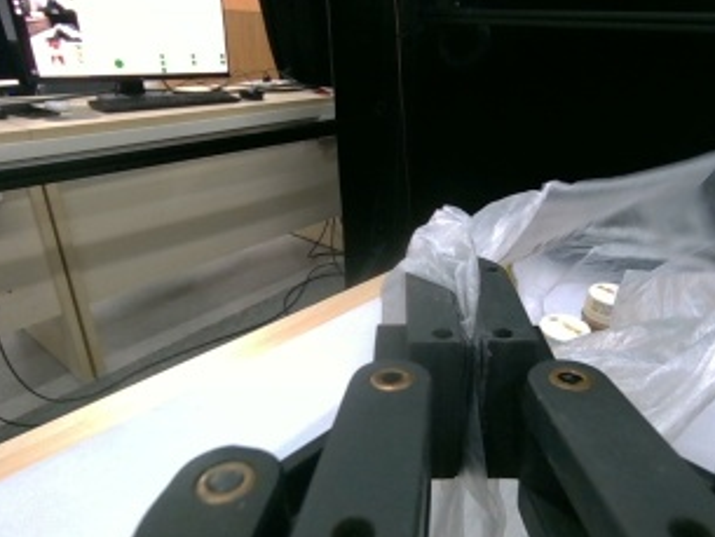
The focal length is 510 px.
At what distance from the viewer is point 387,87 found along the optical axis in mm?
1538

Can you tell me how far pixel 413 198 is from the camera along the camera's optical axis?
5.713 ft

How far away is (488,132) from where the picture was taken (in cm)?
149.7

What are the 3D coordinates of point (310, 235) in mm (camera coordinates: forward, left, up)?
(2488, 219, 159)

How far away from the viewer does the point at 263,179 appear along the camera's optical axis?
1.931 meters

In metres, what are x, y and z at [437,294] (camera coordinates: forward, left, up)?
(0.096, -0.015, -0.005)

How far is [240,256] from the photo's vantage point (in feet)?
7.954

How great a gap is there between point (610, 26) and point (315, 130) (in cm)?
83.5

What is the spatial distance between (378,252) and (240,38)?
4.070 feet

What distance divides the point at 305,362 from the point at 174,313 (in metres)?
1.604

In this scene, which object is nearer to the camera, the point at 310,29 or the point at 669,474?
the point at 669,474

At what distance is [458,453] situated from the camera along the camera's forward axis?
8.2 cm

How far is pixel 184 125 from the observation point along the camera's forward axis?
1362 mm

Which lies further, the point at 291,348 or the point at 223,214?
the point at 223,214

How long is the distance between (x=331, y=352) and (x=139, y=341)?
1.487m

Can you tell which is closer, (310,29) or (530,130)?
(530,130)

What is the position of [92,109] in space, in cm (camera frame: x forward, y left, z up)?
(157.4, 78.0, 47.3)

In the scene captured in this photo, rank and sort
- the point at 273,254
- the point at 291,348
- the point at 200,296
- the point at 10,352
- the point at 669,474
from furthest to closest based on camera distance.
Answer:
the point at 273,254
the point at 200,296
the point at 10,352
the point at 291,348
the point at 669,474

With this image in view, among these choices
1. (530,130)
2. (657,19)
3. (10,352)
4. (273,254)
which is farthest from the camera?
(273,254)

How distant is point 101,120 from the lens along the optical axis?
1.400 m

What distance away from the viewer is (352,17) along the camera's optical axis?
4.749 feet

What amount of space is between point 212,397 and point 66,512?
0.139 meters

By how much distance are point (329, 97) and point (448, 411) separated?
6.510 ft
